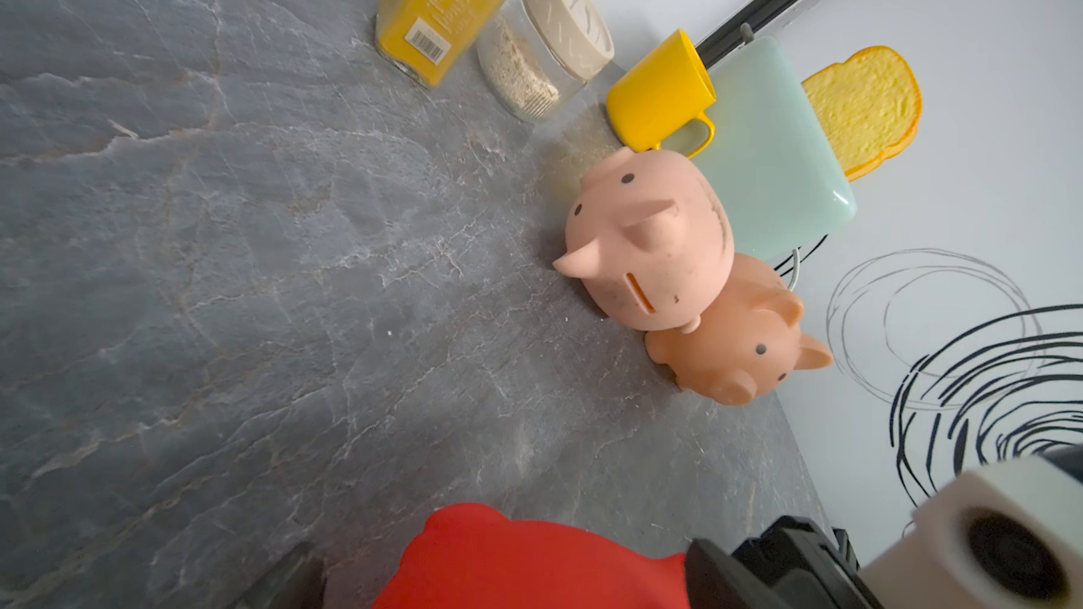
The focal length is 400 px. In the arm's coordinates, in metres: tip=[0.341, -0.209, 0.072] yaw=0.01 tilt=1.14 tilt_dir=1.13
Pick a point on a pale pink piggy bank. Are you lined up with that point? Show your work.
Pale pink piggy bank: at (646, 237)
Going straight down, the gripper lands at: (364, 548)
Offset right in the picture ≈ 0.113 m
Offset up in the picture ≈ 0.147 m
Picture right, in the arm's axes = (cos(yaw), sin(yaw)) = (cos(0.01), sin(0.01)) = (1.000, 0.010)
Picture up, in the arm's axes = (-sin(yaw), cos(yaw)) = (-0.010, 1.000)
Move = offset right × picture right + offset up × picture up = 0.113 × (1.000, 0.010) + 0.147 × (-0.010, 1.000) = (0.112, 0.148) m
Target = tip + move = (0.341, -0.209) + (0.112, 0.148) = (0.453, -0.061) m
Distance to move = √(0.112² + 0.148²) = 0.186 m
Lined up (within 0.02 m)? 0.186 ≥ 0.02, so no
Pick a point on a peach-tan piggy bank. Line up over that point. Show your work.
Peach-tan piggy bank: at (734, 348)
Going straight down, the gripper lands at: (364, 548)
Offset right in the picture ≈ 0.230 m
Offset up in the picture ≈ 0.118 m
Picture right, in the arm's axes = (cos(yaw), sin(yaw)) = (cos(0.01), sin(0.01)) = (1.000, 0.010)
Picture up, in the arm's axes = (-sin(yaw), cos(yaw)) = (-0.010, 1.000)
Move = offset right × picture right + offset up × picture up = 0.230 × (1.000, 0.010) + 0.118 × (-0.010, 1.000) = (0.229, 0.120) m
Target = tip + move = (0.341, -0.209) + (0.229, 0.120) = (0.570, -0.089) m
Distance to move = √(0.229² + 0.120²) = 0.259 m
Lined up before the move (within 0.02 m)? 0.259 ≥ 0.02, so no
